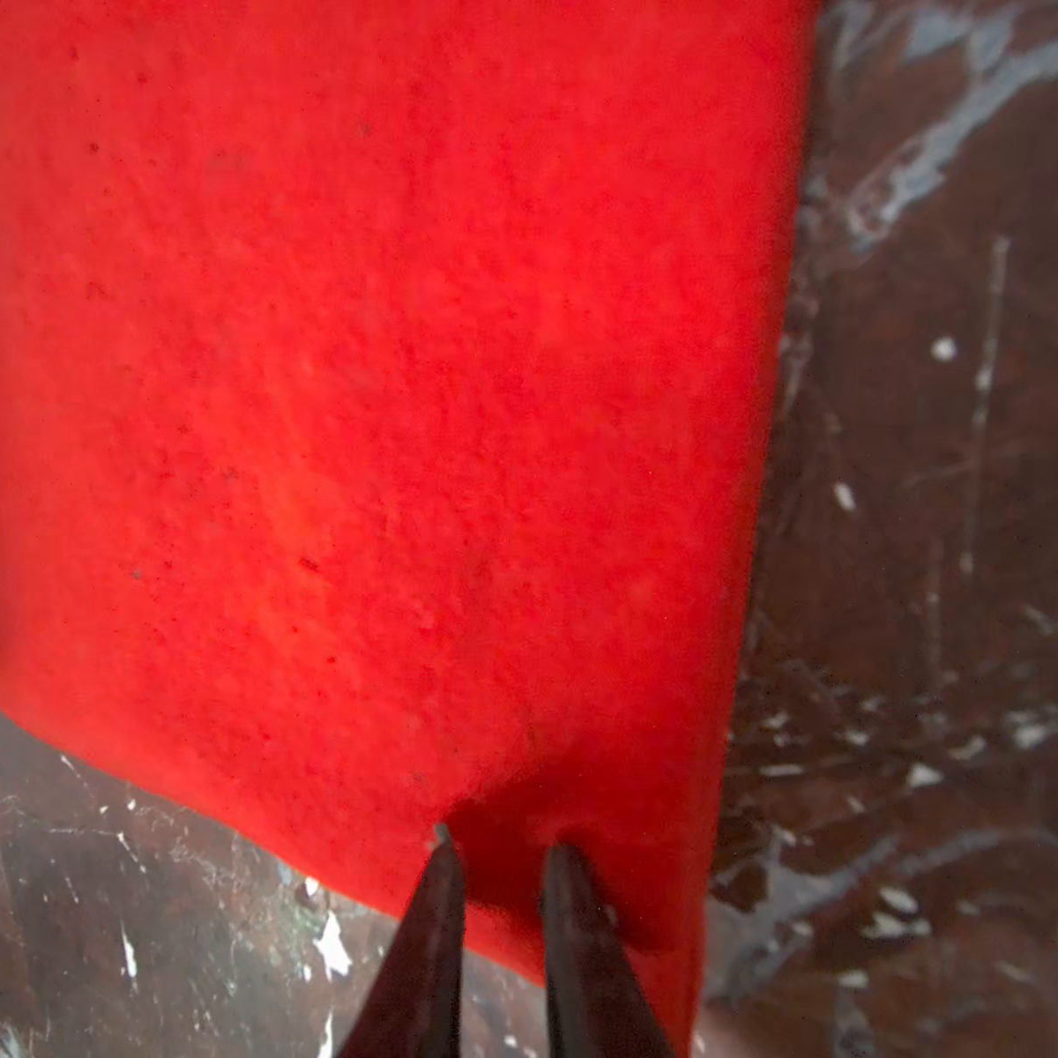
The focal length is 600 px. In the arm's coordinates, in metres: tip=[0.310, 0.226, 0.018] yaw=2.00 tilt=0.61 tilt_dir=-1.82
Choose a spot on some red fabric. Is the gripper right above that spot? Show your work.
Red fabric: at (310, 299)
Spot straight below the gripper: (507, 854)
Offset right in the image ≈ -0.032 m
Offset up in the image ≈ 0.086 m
Image right, in the arm's axes = (cos(yaw), sin(yaw)) = (cos(2.00), sin(2.00)) = (-0.416, 0.909)
Image up, in the arm's axes = (-sin(yaw), cos(yaw)) = (-0.909, -0.416)
Move = offset right × image right + offset up × image up = -0.032 × (-0.416, 0.909) + 0.086 × (-0.909, -0.416) = (-0.065, -0.065) m
New position = tip + move = (0.310, 0.226) + (-0.065, -0.065) = (0.245, 0.161) m
Length of the move = √((-0.065)² + (-0.065)²) = 0.092 m
Lined up (within 0.02 m)? 0.092 ≥ 0.02, so no
